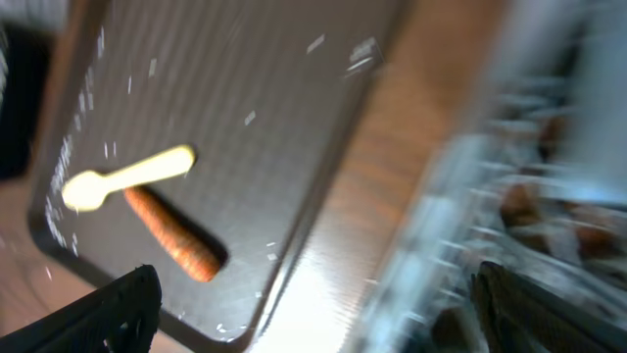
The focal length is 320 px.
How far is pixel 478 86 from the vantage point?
0.807 feet

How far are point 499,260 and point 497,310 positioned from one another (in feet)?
0.611

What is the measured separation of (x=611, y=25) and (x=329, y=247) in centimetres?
25.4

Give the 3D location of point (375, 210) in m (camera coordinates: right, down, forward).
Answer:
(0.056, 0.030, 0.272)

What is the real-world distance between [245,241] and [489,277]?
244mm

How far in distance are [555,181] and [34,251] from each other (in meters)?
0.528

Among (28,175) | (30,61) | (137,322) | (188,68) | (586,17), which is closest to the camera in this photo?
(137,322)

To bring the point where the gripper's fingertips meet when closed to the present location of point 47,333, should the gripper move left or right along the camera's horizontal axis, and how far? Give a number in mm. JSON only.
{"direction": "left", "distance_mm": 50}

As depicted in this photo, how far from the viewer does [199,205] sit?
0.309m

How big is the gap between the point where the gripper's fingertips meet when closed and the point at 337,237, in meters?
0.189

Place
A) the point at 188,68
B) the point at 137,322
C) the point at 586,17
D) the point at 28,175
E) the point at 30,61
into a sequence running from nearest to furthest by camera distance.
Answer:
the point at 137,322 < the point at 586,17 < the point at 188,68 < the point at 30,61 < the point at 28,175

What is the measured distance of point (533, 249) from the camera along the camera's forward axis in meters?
0.230

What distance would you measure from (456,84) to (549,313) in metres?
0.222

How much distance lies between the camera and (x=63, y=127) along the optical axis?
347 millimetres

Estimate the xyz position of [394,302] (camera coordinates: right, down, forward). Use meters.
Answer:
(0.067, 0.102, 0.253)

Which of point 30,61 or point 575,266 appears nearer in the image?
point 575,266

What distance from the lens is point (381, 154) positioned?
0.268 m

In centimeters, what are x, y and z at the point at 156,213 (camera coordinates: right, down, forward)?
(-15.3, 3.8, 31.5)

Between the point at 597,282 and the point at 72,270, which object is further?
the point at 72,270

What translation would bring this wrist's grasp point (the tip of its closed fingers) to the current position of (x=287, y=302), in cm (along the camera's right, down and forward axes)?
(-2.1, 8.4, 20.1)

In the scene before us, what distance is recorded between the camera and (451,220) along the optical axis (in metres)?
0.251

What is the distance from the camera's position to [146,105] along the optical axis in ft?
1.045

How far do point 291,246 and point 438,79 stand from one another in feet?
0.617

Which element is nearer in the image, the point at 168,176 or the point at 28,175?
the point at 168,176

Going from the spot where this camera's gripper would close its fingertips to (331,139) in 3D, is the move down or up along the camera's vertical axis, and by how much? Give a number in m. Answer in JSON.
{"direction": "up", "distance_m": 0.065}

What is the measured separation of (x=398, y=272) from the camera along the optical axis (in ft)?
0.787

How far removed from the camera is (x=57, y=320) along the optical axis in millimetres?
64
